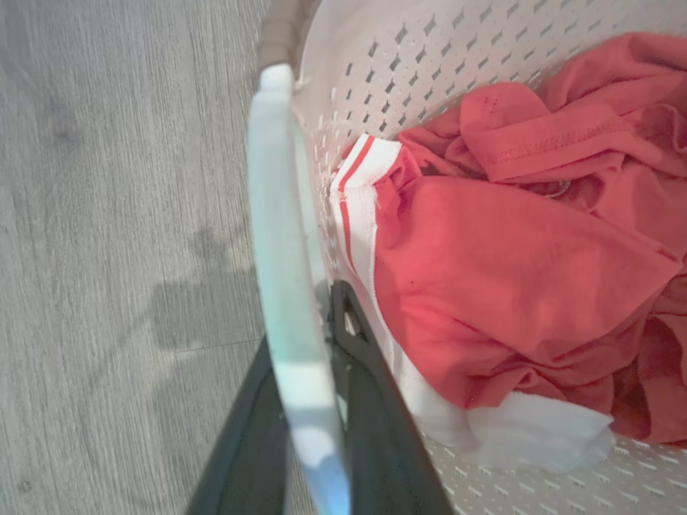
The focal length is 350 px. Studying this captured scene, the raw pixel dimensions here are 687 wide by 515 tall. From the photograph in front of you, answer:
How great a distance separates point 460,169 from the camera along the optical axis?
183 mm

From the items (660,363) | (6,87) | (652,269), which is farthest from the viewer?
(6,87)

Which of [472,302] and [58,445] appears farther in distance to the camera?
[58,445]

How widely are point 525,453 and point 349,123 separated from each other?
0.562ft

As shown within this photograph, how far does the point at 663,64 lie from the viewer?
6.49 inches

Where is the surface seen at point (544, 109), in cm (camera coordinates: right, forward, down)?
(9.7, 16.9, -7.2)

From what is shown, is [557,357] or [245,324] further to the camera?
[245,324]

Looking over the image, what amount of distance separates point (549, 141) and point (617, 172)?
0.04 meters

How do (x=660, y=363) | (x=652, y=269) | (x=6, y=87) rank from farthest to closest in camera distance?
(x=6, y=87), (x=660, y=363), (x=652, y=269)

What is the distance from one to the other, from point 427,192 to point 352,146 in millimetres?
42

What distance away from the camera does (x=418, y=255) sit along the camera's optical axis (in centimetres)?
16.4

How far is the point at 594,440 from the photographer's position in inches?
6.56

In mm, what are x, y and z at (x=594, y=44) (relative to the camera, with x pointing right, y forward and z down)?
(123, 167, -104)

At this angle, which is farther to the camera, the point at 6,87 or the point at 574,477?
the point at 6,87

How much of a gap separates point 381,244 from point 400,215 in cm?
2.1

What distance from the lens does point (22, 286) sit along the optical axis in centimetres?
23.0

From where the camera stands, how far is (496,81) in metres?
0.17

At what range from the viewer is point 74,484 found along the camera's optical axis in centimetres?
23.6

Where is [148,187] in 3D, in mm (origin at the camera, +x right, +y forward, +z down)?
(-135, 235, -48)

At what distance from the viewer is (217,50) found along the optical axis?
0.777 feet

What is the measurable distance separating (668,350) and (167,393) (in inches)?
11.73

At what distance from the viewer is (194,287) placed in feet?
0.78

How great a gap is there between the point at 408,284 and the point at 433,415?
0.07 meters
